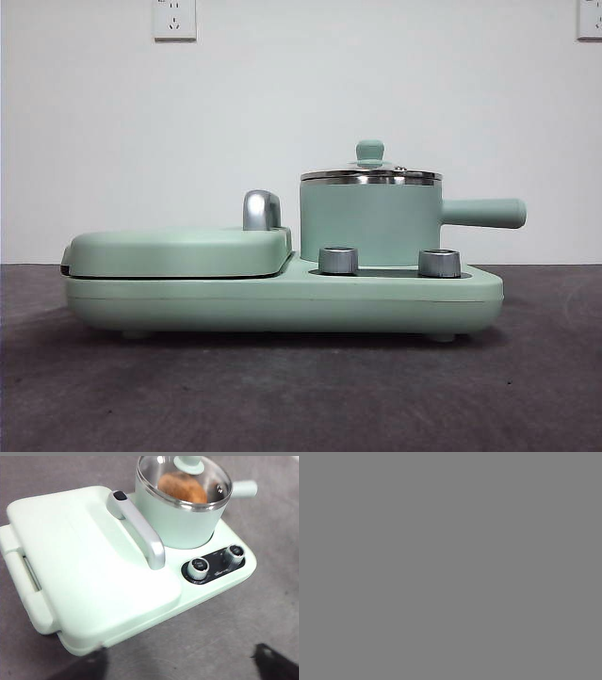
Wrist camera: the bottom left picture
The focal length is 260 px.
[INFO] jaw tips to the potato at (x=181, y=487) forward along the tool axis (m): 0.337
